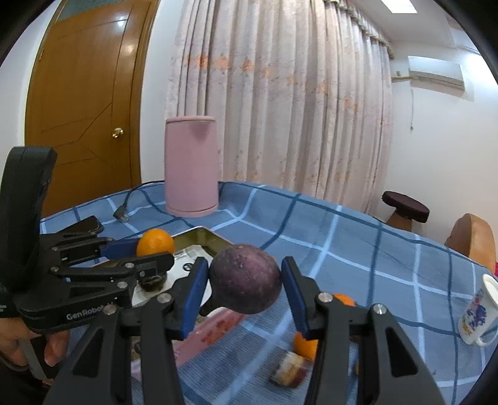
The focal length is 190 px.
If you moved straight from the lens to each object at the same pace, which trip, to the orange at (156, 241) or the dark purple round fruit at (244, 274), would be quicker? the dark purple round fruit
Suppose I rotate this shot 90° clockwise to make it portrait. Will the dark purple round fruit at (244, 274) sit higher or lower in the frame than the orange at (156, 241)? lower
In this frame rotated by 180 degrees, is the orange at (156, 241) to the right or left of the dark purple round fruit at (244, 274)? right
